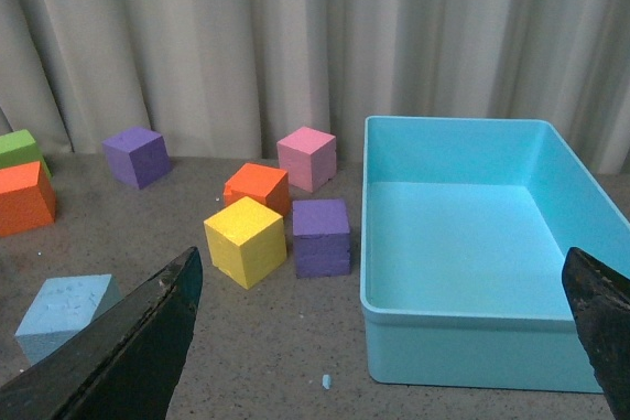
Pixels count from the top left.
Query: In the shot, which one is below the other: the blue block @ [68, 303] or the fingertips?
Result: The blue block @ [68, 303] appears below the fingertips in the shot.
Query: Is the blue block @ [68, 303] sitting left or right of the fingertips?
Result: Easy: left.
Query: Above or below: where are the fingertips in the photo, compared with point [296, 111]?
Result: In the photo, the fingertips are below point [296, 111].
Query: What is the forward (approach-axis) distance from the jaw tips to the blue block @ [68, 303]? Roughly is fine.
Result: Around 7 in to go.
